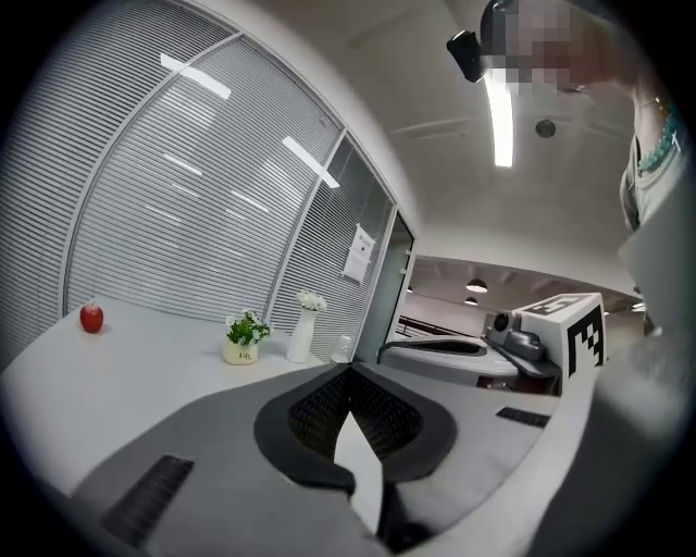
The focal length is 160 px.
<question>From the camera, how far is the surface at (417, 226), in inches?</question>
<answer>103.5 inches</answer>
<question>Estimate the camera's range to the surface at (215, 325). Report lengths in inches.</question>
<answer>26.8 inches</answer>
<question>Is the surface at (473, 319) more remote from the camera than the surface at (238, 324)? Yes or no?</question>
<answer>Yes</answer>
